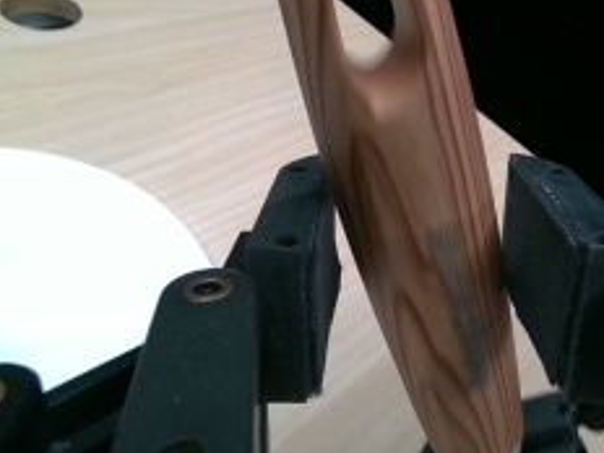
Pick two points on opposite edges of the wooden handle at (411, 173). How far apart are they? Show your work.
Real span: about 2.6 cm
Edges: (334, 193), (486, 155)
Apparent span = sqrt((486 - 334)^2 + (193 - 155)^2) = 157 px
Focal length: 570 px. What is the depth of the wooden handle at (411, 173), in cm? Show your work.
Distance = focal length * real span / apparent span = 570 * 2.6 / 157 = 9.4 cm
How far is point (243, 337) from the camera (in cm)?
6.6
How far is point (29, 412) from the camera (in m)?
0.060
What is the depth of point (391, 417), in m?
0.269
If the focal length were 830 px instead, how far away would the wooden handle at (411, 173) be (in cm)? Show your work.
Distance = focal length * real span / apparent span = 830 * 2.6 / 157 = 13.7 cm
